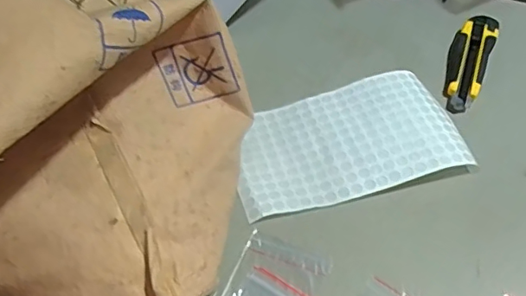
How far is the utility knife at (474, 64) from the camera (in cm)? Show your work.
Edges: (483, 15), (450, 113)
Actual size across the view ≈ 11.2 cm
Apparent size = √((483 - 450)² + (113 - 15)²) = 103 px
Focal length ≈ 520 px
Distance = focal length · actual size / apparent size = 520 · 11.2 / 103 = 56.5 cm
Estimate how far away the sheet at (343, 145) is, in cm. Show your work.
Edges: (238, 190), (457, 129)
Actual size across the view ≈ 21.6 cm
Apparent size = √((457 - 238)² + (190 - 129)²) = 227 px
Distance = focal length · actual size / apparent size = 520 · 21.6 / 227 = 49.5 cm
